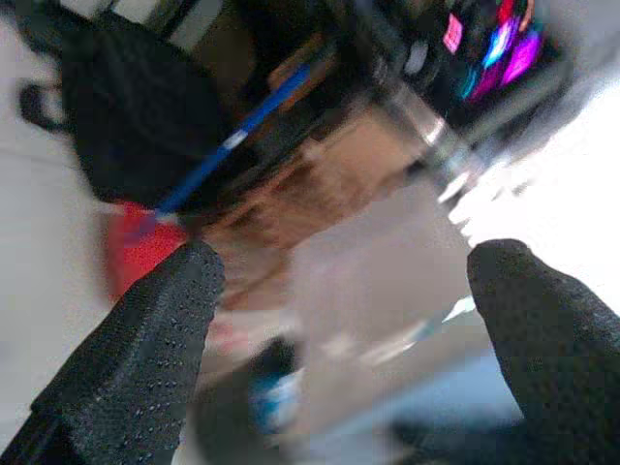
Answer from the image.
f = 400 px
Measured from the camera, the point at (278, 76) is 97.5 cm away.
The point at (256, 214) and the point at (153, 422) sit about 93.2 cm from each other.
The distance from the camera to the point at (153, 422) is 6.4 cm.
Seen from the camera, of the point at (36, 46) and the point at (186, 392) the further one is the point at (36, 46).
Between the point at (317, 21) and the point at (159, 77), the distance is 39.3 cm.
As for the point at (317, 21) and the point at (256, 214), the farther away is the point at (256, 214).
